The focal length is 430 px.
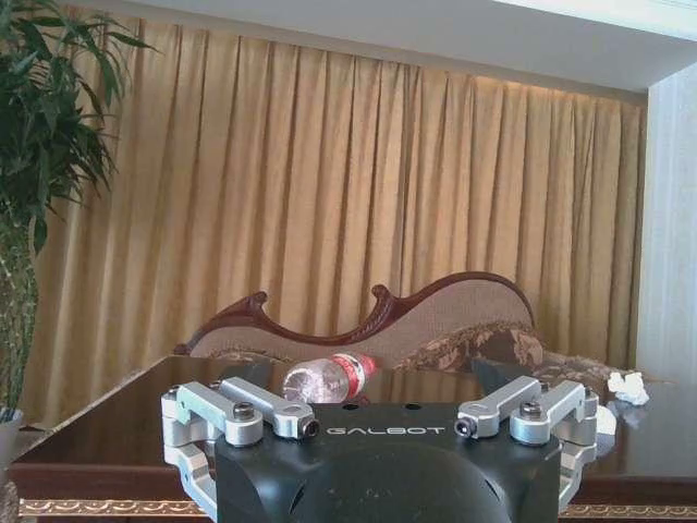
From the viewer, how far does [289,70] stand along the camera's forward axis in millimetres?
2522

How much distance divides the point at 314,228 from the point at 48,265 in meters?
1.435

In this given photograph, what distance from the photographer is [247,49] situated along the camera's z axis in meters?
2.481

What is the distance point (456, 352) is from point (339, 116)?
1570mm

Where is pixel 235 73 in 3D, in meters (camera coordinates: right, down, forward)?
(-0.664, -1.122, 2.471)

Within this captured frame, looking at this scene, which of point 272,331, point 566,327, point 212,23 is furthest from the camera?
point 566,327

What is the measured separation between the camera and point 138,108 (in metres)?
2.370

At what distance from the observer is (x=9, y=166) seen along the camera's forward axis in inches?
60.78

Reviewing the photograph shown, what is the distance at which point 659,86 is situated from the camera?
240.7 centimetres

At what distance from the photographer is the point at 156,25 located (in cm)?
239.7

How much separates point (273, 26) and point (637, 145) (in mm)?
2449

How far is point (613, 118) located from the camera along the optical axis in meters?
2.911

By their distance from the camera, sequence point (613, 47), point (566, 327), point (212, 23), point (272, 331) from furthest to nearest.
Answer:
1. point (566, 327)
2. point (212, 23)
3. point (613, 47)
4. point (272, 331)

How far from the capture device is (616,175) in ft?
9.426

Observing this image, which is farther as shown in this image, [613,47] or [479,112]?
[479,112]

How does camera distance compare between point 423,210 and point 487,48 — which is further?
point 423,210

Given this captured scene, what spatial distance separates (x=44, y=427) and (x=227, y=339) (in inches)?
49.73

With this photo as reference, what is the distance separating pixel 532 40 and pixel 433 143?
75.4cm

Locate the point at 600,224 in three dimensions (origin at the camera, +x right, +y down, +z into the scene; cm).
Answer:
(168.6, -28.3, 286.7)

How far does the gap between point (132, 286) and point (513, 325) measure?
197.4 centimetres

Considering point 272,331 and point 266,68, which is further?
point 266,68

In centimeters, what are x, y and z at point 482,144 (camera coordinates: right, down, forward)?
(85.3, -78.9, 274.9)

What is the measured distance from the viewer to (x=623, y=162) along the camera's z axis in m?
2.888
